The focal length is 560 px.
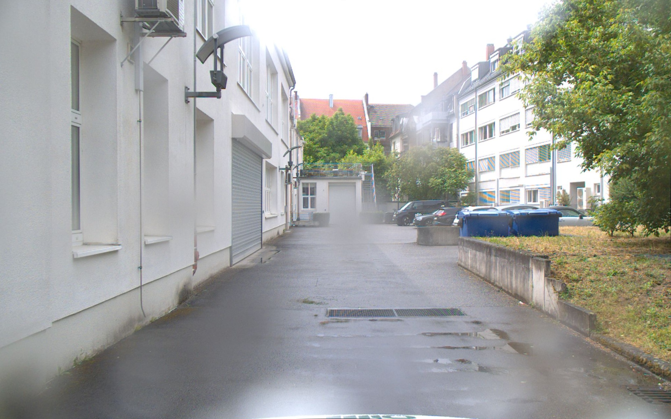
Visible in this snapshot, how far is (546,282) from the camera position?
28.1 ft

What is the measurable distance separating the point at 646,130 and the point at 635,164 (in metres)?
0.59

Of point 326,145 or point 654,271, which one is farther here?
point 326,145

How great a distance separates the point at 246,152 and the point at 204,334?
10.1 metres

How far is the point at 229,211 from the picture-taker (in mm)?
13989

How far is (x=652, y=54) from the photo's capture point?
8.67 metres

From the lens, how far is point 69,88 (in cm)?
521

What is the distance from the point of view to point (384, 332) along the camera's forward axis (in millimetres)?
7514

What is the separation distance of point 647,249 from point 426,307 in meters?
4.13

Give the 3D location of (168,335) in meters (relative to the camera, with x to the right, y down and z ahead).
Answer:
(-2.20, 1.58, 7.22)

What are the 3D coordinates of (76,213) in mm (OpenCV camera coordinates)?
(-2984, 85, 6354)

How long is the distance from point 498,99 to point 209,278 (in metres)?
44.2

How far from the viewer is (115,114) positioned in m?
6.45

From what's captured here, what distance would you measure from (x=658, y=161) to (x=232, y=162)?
9.55 metres

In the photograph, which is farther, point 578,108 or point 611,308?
point 578,108

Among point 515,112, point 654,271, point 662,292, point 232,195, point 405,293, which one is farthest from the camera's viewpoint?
point 515,112

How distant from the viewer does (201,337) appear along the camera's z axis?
710 centimetres

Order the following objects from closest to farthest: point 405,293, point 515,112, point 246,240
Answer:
point 405,293, point 246,240, point 515,112

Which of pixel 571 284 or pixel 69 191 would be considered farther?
pixel 571 284

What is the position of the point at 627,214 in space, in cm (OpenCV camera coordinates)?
(558, 16, 1101)

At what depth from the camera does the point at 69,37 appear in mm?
5254

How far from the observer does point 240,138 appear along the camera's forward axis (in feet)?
47.6

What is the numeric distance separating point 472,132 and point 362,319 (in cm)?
5234
